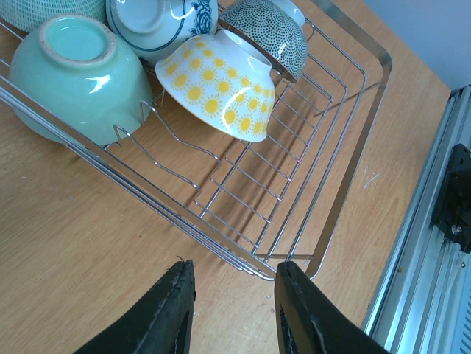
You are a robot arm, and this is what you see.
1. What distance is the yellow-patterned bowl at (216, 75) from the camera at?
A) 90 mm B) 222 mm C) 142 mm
B) 222 mm
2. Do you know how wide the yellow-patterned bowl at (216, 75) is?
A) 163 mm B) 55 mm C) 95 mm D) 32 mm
C) 95 mm
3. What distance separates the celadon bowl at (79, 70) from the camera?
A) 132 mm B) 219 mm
B) 219 mm
